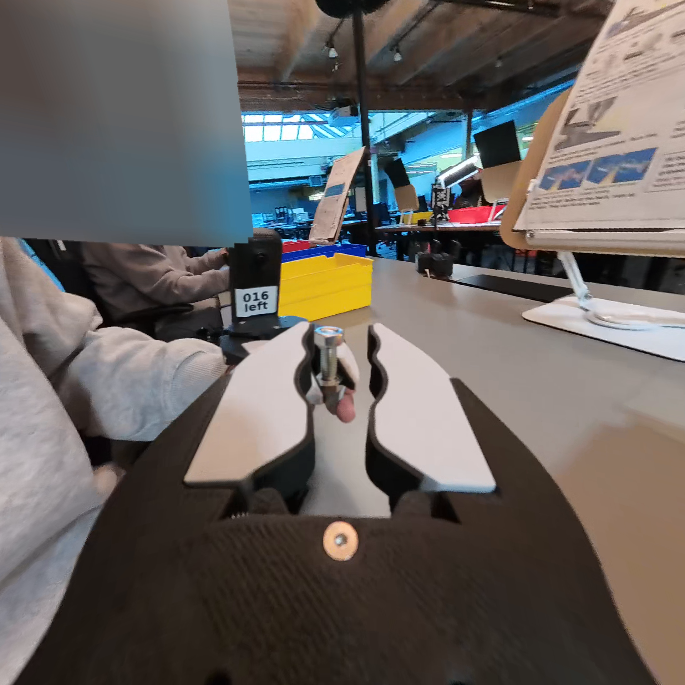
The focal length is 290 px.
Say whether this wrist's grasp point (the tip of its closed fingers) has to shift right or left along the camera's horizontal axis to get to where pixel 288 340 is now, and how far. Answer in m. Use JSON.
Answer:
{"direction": "left", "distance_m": 0.021}

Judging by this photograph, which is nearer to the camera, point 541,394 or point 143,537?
point 143,537

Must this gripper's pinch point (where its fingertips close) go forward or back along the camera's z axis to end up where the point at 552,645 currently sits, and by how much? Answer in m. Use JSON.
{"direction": "back", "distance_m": 0.105}

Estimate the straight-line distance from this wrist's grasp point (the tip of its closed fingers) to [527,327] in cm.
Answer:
44.4

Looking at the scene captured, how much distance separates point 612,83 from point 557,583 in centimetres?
59.7

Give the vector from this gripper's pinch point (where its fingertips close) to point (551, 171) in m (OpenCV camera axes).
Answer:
(0.310, -0.246, 0.280)

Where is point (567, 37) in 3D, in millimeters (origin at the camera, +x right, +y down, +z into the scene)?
(3805, -5157, 4862)

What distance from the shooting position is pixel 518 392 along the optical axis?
0.32 metres

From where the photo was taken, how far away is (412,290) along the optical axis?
74.7cm

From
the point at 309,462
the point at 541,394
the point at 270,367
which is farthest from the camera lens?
the point at 541,394

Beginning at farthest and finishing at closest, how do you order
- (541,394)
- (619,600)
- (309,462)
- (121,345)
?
1. (121,345)
2. (541,394)
3. (619,600)
4. (309,462)

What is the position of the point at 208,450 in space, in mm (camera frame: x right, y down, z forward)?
(-33, 26, 70)

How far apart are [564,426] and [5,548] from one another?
407mm

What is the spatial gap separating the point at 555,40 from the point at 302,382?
7.99m

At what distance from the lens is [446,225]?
7.670ft

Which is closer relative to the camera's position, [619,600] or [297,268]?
[619,600]

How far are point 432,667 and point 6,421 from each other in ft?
0.83

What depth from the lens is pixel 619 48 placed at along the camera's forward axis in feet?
1.25

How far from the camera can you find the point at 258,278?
263 mm

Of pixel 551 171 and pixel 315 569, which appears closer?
pixel 315 569

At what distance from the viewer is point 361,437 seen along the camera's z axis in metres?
0.29

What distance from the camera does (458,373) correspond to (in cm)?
37.2

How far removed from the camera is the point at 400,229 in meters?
2.84

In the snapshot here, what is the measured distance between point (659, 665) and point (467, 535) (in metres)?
0.19

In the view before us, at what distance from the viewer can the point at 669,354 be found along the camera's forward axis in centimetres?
34.7

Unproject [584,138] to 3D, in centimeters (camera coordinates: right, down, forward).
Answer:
(33.2, -28.1, 39.5)

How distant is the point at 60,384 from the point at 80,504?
18.8 cm
